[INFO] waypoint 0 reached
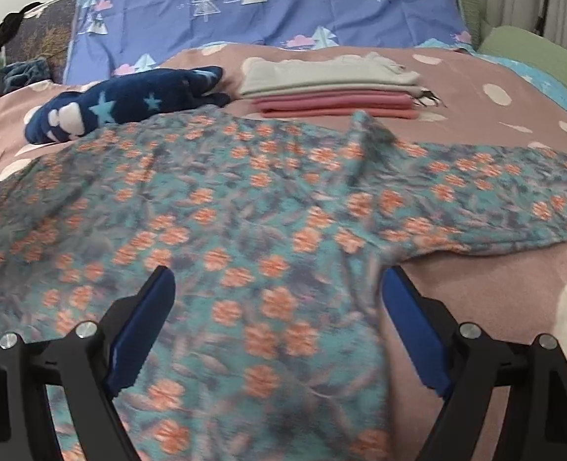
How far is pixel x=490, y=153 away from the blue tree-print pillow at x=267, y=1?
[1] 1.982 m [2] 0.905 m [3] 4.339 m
2
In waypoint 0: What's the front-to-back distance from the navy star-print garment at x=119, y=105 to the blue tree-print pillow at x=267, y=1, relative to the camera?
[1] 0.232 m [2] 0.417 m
2
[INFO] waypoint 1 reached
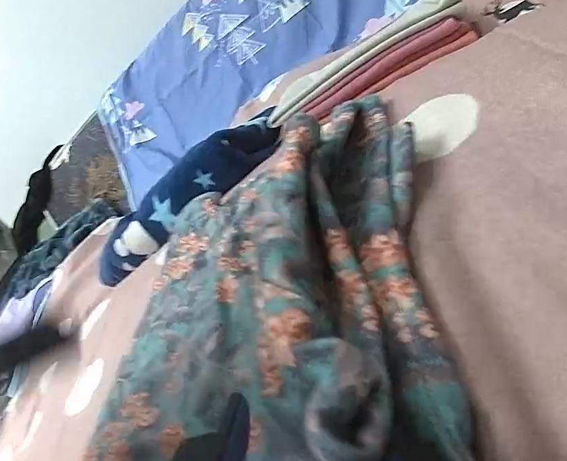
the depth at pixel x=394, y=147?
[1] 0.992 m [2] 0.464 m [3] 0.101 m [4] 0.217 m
4
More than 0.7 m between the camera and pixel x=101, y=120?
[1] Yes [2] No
1
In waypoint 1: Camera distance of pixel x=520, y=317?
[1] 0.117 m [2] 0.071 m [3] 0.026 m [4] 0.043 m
1
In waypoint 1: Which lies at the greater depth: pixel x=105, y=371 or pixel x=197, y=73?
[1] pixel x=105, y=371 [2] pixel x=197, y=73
2
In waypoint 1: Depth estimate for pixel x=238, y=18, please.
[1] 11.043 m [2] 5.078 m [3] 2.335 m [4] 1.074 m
4
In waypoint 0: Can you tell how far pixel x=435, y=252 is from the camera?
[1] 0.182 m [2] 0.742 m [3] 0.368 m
1
